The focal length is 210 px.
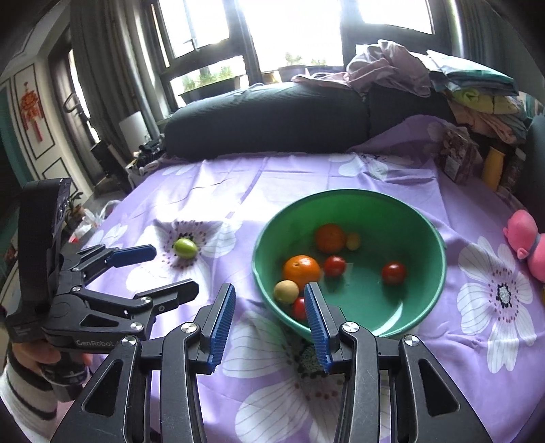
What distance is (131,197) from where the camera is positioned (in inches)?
22.56

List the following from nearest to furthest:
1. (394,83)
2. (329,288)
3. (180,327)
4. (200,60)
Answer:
(180,327), (329,288), (394,83), (200,60)

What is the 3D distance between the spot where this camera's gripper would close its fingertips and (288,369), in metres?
0.092

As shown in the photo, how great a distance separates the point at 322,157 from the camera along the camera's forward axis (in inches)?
19.98

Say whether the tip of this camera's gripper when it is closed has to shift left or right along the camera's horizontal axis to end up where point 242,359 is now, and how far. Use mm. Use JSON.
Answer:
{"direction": "left", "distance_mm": 29}

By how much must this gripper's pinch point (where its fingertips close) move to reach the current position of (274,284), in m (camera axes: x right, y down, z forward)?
(0.003, 0.022, 0.112)

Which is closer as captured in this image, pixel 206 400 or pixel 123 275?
pixel 206 400

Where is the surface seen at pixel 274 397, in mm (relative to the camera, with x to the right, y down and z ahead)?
(3, 149, 149)

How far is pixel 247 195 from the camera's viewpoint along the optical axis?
42.7 cm

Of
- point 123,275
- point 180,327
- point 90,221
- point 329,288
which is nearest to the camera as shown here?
point 180,327

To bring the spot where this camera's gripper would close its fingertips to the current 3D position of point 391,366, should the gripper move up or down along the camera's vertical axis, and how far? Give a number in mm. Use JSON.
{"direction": "down", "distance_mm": 17}

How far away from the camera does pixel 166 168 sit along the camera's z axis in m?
0.687

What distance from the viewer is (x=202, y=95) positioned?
1.178 meters

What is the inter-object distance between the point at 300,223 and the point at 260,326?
0.482ft

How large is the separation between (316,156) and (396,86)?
0.335m

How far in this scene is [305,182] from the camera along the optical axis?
43.0 cm

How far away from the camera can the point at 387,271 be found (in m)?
0.224

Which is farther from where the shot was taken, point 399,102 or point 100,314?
point 399,102

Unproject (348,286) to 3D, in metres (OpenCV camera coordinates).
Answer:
(0.096, 0.065, 0.243)

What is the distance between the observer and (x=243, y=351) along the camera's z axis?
0.589 ft

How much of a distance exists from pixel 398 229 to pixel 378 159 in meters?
0.293

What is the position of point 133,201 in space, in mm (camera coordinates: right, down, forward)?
(-431, -103, 550)

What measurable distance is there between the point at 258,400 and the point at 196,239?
274mm

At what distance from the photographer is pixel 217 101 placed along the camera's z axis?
2.045 ft

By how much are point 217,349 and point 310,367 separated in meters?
0.153

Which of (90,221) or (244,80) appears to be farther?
(244,80)

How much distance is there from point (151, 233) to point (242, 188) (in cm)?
21.7
